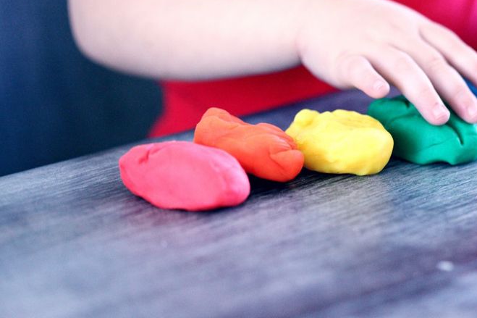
| 3D dist the pink play dough at 184,175 to the yellow play dough at 341,142 (cm) | 7.8 |
| the pink play dough at 184,175 length (cm) | 5.9 |
